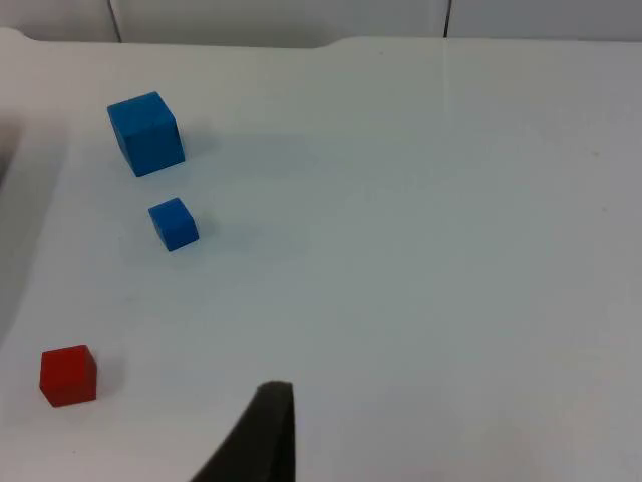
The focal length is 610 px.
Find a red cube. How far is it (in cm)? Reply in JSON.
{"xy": [68, 376], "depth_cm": 41.3}
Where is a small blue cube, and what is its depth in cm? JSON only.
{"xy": [174, 223], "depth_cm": 50.7}
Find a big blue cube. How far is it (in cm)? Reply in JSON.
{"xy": [146, 135], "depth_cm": 55.0}
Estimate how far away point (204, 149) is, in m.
0.609
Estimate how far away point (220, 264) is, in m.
0.512
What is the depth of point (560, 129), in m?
0.621
